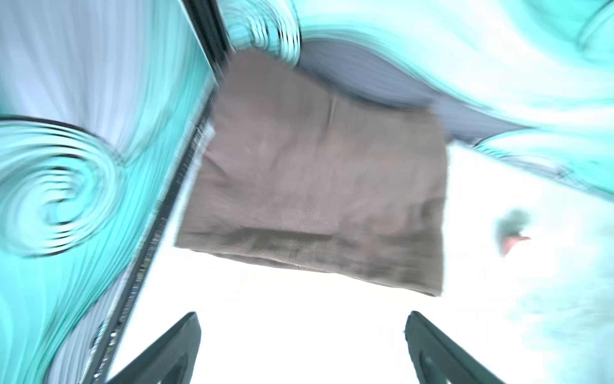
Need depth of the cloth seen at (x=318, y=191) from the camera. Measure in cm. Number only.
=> 29
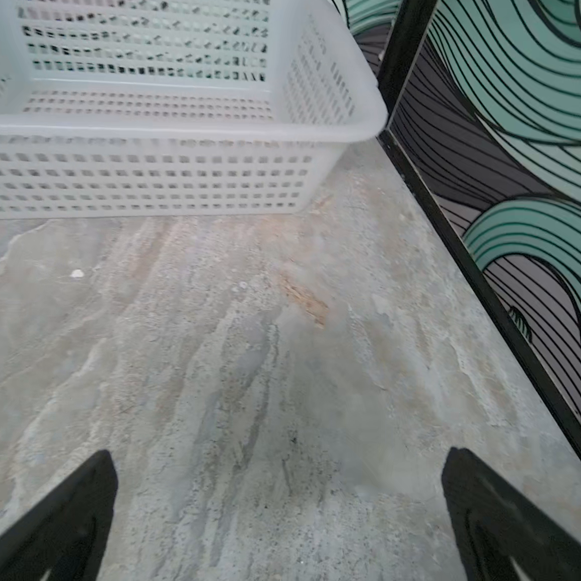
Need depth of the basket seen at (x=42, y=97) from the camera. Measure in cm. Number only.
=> 36
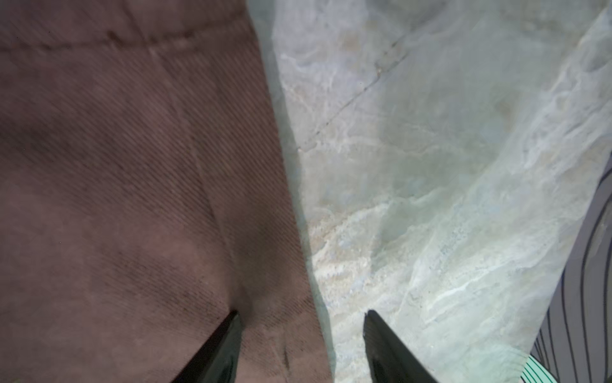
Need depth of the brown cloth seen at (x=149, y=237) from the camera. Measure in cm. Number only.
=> 7
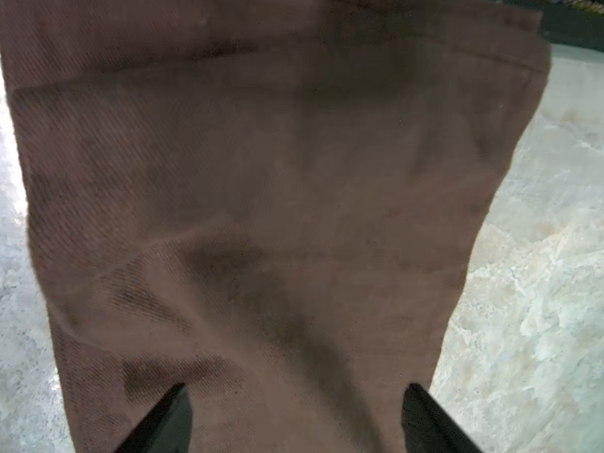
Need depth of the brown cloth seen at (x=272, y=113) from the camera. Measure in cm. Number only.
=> 12
